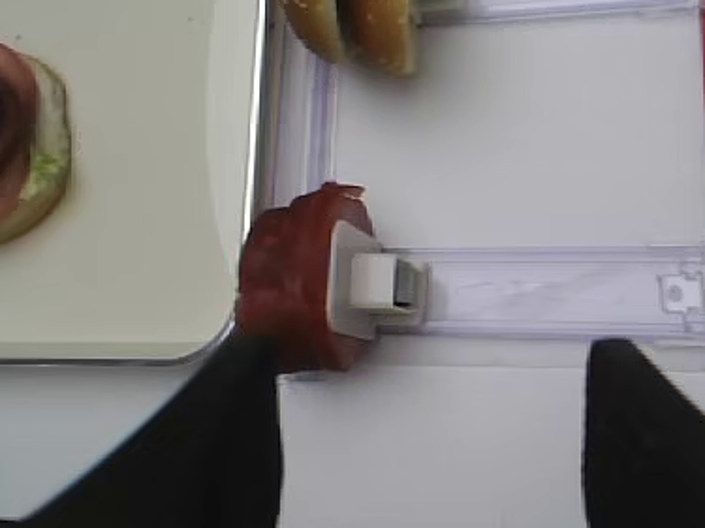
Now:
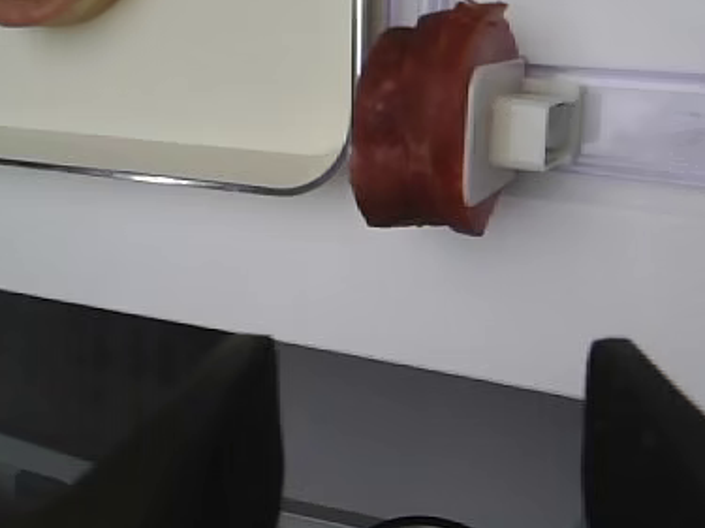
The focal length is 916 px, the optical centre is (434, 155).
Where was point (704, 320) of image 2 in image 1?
[534, 456]
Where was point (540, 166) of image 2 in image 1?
[390, 307]
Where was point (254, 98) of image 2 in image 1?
[152, 296]
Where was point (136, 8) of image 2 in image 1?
[55, 228]
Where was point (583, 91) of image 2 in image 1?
[429, 266]
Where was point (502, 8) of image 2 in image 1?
[360, 191]
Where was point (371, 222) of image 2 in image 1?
hidden
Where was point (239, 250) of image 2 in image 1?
hidden
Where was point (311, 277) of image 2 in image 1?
hidden
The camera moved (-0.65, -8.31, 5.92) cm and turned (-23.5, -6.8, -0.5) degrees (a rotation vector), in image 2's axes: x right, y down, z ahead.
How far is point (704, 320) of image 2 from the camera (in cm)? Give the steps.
Same point in image 1: (534, 456)
Lens distortion: small
Without the rotation = (534, 456) rotated by (23.5, 6.8, 0.5) degrees = (639, 73)
Disparity in y = 73 - 320 = -247 px
Pixels from centre = 73 - 155 = -82 px
Depth = (focal length · move down - pixels from centre · move ahead) / disparity = (916 · (-8.31) - (-82) · 5.92) / (-247) = (-7611.96 - (-485.44)) / (-247) = -7126.52 / (-247) = 28.9 cm
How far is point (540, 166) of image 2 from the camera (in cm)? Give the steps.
Same point in image 1: (390, 307)
Lens distortion: small
Without the rotation = (390, 307) rotated by (23.5, 6.8, 0.5) degrees = (501, -75)
Disparity in y = -75 - 166 = -241 px
Pixels from centre = -75 - 155 = -230 px
Depth = (focal length · move down - pixels from centre · move ahead) / disparity = (916 · (-8.31) - (-230) · 5.92) / (-241) = (-7611.96 - (-1361.6)) / (-241) = -6250.36 / (-241) = 25.9 cm
